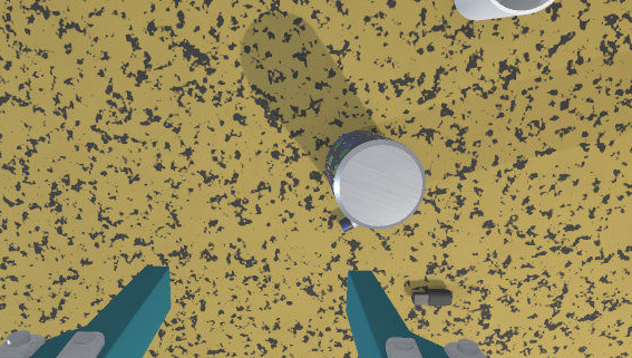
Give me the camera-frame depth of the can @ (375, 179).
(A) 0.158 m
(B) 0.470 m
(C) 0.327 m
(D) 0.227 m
C
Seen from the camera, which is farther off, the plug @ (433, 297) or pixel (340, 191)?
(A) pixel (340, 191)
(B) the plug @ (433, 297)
B
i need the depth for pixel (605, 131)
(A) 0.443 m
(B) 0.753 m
A
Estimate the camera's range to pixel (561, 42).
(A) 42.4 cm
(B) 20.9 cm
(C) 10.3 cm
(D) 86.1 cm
A
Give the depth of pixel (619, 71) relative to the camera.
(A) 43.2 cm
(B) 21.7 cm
A
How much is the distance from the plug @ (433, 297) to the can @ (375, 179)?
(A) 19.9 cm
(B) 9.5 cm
A
